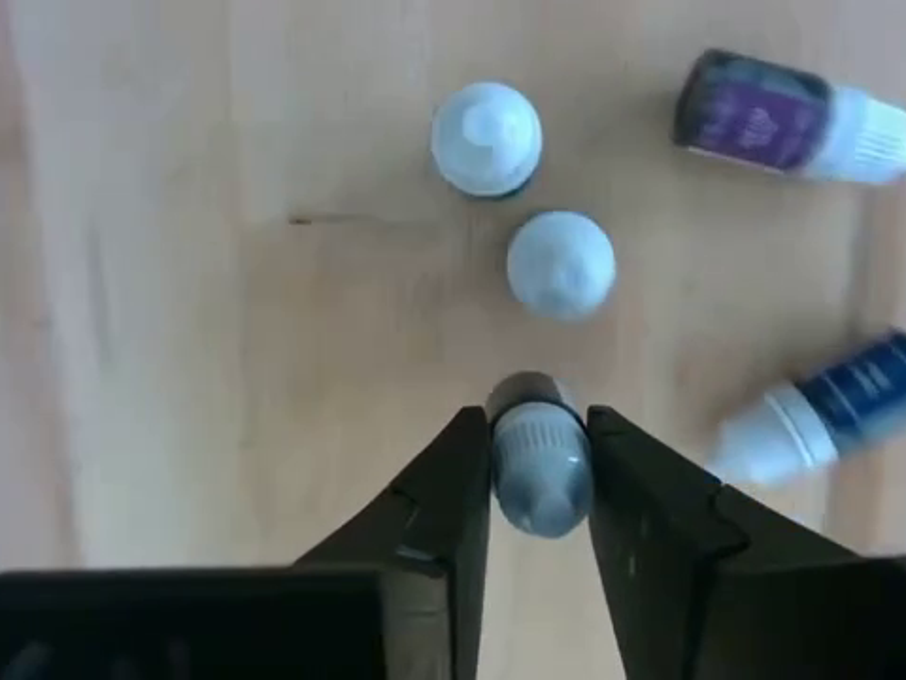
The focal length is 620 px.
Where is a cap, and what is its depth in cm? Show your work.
Location: (486, 138)
Edges: (486, 82), (486, 195)
Size in pixels = 195 - 82 = 113 px
Actual size ≈ 1.6 cm
Distance from the camera = focal length · actual size / size in pixels = 620 · 1.6 / 113 = 8.8 cm
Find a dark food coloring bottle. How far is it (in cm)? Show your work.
Location: (767, 116)
Edges: (798, 175), (822, 78)
Size in pixels = √((822 - 798)² + (175 - 78)²) = 100 px
Actual size ≈ 1.7 cm
Distance from the camera = focal length · actual size / size in pixels = 620 · 1.7 / 100 = 10.5 cm
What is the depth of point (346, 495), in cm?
14.4
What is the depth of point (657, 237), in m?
0.131
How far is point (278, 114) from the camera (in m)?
0.129
